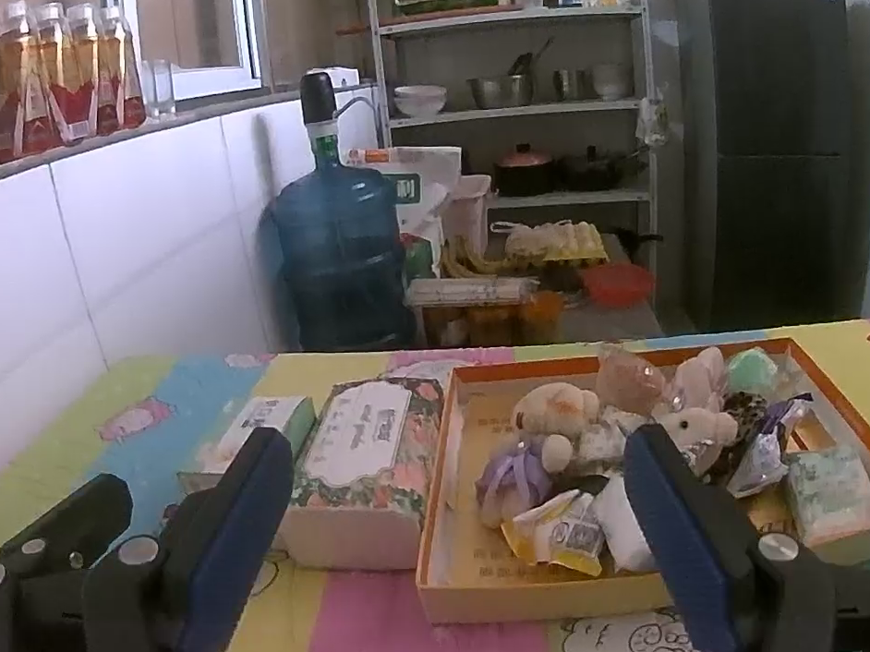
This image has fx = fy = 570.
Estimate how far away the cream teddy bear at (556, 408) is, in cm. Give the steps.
Physical size ≈ 5.3 cm
Edges: (515, 406), (599, 412)
Apparent size = sqrt((599 - 515)^2 + (412 - 406)^2) = 84 px
Depth = focal length * physical size / apparent size = 570 * 5.3 / 84 = 36.0 cm
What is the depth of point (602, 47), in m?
2.118
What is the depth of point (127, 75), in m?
0.657
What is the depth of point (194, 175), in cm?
84.5
